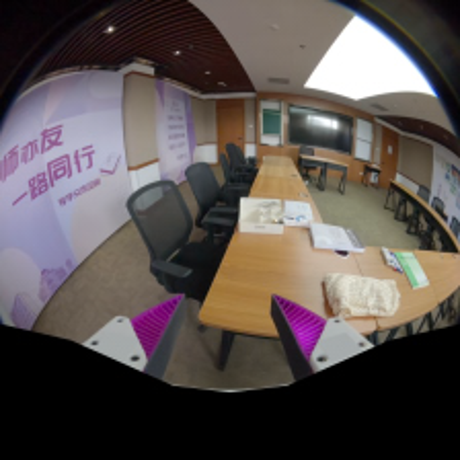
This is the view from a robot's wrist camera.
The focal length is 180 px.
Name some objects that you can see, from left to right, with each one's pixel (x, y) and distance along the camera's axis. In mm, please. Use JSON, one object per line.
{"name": "black mesh office chair", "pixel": [159, 210], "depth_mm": 1075}
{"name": "purple banner", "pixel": [175, 132], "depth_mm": 3537}
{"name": "black mesh office chair", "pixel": [210, 192], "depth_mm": 1723}
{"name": "wooden door", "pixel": [228, 111], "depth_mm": 5006}
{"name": "black mesh office chair", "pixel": [233, 177], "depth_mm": 2359}
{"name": "black mesh office chair", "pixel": [237, 165], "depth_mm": 2720}
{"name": "white box", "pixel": [257, 214], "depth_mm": 898}
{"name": "white book", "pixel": [298, 214], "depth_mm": 972}
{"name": "black mesh office chair", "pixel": [307, 167], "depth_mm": 4238}
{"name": "large black screen", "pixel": [309, 126], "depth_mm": 4583}
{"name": "white book", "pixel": [323, 237], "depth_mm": 781}
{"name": "cream fabric pouch", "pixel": [348, 294], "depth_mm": 448}

